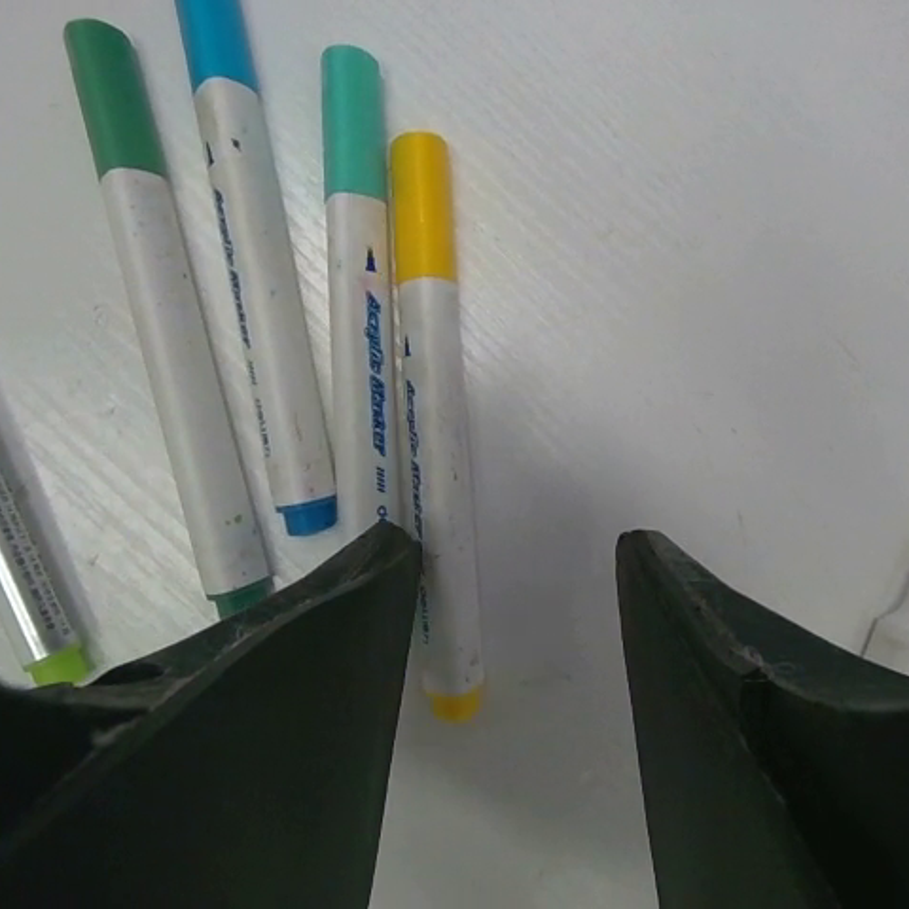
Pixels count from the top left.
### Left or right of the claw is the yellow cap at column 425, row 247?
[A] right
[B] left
[B]

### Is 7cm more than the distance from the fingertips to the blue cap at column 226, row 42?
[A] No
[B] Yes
[A]

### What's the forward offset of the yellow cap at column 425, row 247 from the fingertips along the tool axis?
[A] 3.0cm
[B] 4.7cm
[B]

